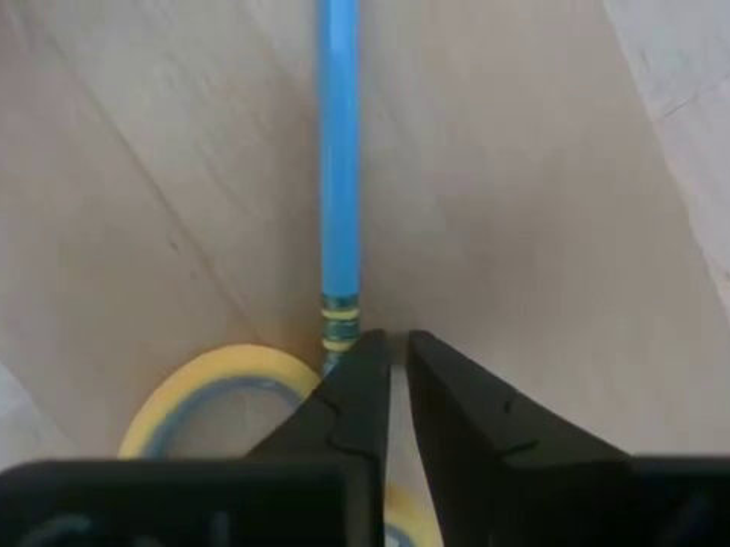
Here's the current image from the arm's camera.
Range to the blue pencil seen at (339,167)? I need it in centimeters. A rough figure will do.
Looks like 9 cm.
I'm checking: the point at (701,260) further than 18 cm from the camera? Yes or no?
no
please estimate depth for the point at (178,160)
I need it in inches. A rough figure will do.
The depth is 4 in.
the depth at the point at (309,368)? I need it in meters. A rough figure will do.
0.10 m, roughly.
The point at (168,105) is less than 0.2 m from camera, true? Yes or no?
yes
